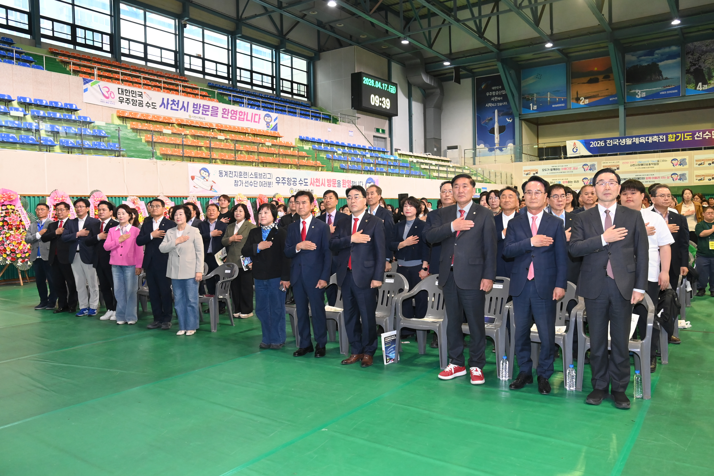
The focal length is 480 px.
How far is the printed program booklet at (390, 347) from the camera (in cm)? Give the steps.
Endpoints: (389, 331), (388, 363)
Physical size ~ 31.7 cm
Apparent size = sqrt((389 - 388)**2 + (363 - 331)**2) = 32 px
Depth = focal length * physical size / apparent size = 480 * 31.7 / 32 = 475.5 cm
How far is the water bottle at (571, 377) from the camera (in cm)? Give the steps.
Endpoints: (570, 364), (570, 391)
Physical size ~ 21.9 cm
Apparent size = 391 - 364 = 27 px
Depth = focal length * physical size / apparent size = 480 * 21.9 / 27 = 389.3 cm
